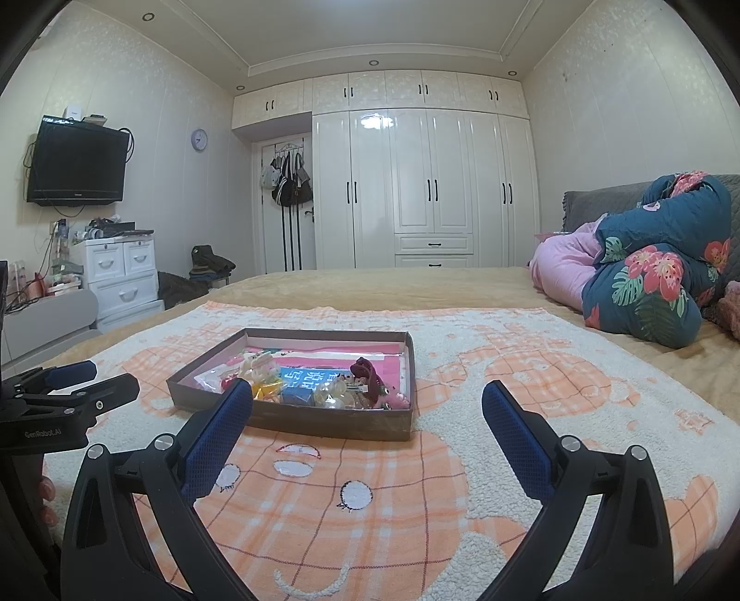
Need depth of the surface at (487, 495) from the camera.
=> About 16.5cm
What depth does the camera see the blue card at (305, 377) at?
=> About 38.4cm
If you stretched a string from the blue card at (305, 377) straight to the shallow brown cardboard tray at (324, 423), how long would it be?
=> About 13.2cm
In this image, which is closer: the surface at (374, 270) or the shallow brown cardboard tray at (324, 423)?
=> The shallow brown cardboard tray at (324, 423)
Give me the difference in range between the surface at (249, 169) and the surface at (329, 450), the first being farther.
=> About 291.4cm
